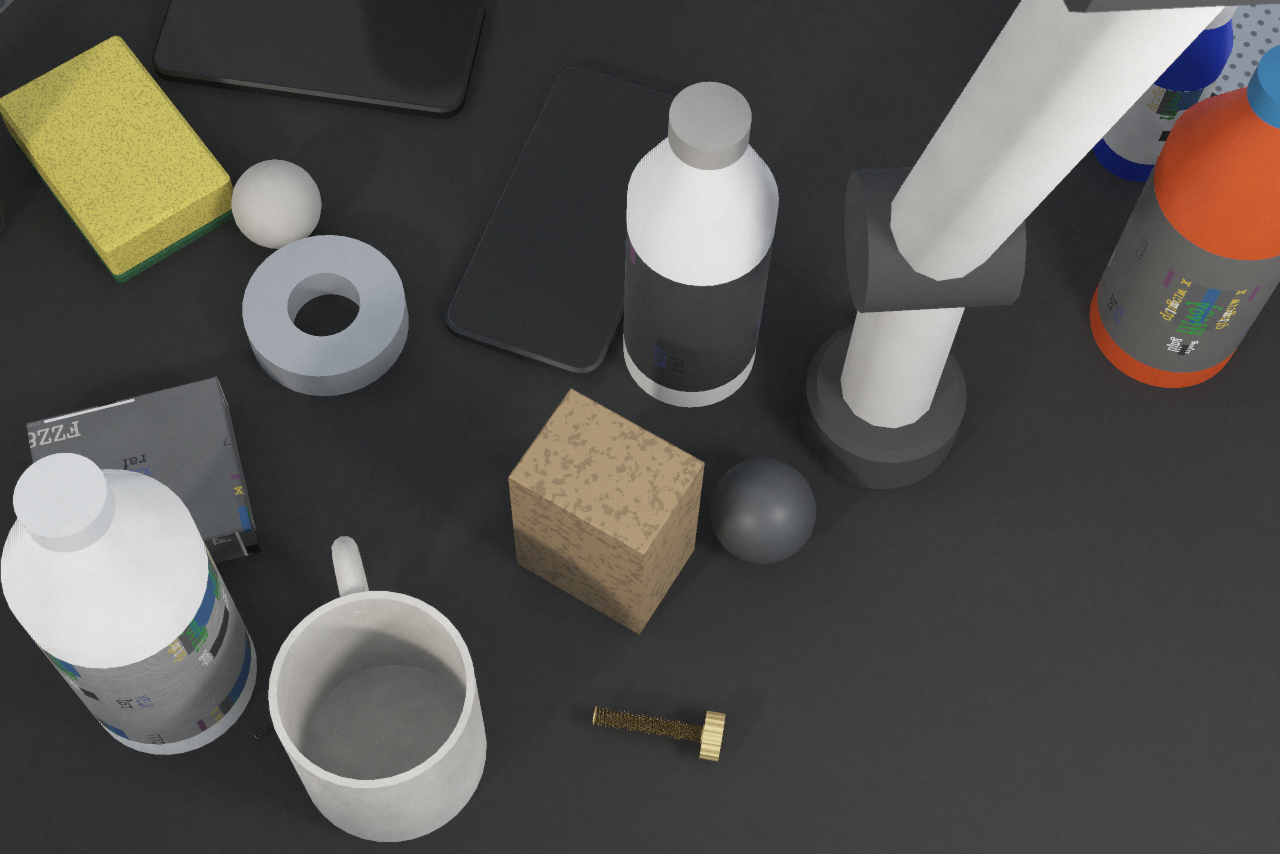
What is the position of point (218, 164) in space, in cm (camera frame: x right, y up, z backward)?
(-18.9, 11.8, -85.7)

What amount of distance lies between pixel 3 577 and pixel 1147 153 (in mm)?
532

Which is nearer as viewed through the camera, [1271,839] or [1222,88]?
[1271,839]

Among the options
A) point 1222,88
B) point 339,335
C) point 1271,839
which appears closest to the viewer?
point 1271,839

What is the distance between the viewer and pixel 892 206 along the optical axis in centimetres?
67.3

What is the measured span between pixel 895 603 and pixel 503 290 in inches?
8.76

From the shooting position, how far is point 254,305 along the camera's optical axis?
837 millimetres

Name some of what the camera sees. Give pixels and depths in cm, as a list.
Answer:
- bottle [698, 251]: 72.6 cm

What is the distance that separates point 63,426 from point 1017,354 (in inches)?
16.38

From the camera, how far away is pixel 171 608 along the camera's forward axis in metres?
0.660

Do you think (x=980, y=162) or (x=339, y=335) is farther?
(x=339, y=335)

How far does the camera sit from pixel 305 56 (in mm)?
909

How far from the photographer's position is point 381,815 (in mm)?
718

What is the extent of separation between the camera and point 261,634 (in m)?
0.792

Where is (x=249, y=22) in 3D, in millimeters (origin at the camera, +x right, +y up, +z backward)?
(-188, 194, -917)

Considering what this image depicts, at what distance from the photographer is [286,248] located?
33.47 inches

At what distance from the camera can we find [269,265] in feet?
2.777
